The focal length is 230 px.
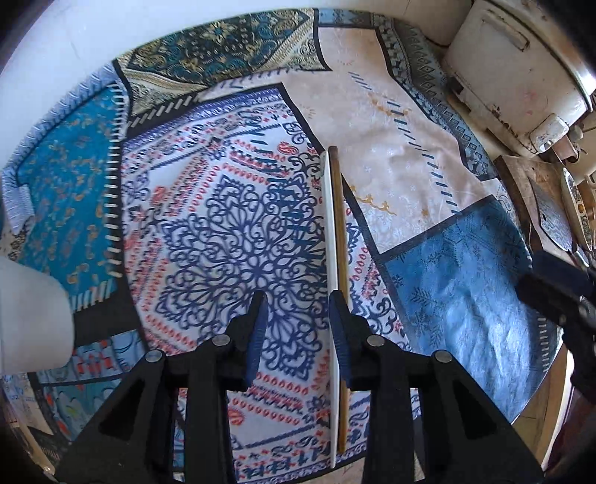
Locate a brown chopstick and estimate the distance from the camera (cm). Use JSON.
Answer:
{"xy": [340, 238], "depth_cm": 14.7}

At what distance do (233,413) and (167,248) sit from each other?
0.118 metres

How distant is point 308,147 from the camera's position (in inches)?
6.79

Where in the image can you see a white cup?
[30, 320]

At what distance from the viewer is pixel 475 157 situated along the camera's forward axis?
0.628 feet

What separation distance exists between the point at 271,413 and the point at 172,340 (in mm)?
78

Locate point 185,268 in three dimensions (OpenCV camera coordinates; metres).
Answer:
(-0.073, 0.019, 0.135)

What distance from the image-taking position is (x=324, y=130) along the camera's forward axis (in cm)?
18.1

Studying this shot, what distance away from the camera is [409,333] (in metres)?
0.138

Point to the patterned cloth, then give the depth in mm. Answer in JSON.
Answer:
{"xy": [231, 231], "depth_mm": 146}

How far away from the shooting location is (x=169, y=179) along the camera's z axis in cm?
15.3

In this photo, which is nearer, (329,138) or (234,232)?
(234,232)

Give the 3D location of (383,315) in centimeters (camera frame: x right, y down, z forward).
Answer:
(5.7, 5.0, 14.0)

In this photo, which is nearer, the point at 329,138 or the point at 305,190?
the point at 305,190

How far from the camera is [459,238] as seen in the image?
165 mm

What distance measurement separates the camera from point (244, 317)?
9.2 cm

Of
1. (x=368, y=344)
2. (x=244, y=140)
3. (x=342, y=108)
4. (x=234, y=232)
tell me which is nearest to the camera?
(x=368, y=344)

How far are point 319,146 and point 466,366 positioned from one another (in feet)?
0.739

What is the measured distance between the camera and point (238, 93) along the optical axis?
0.185 m

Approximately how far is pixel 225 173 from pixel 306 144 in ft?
0.222
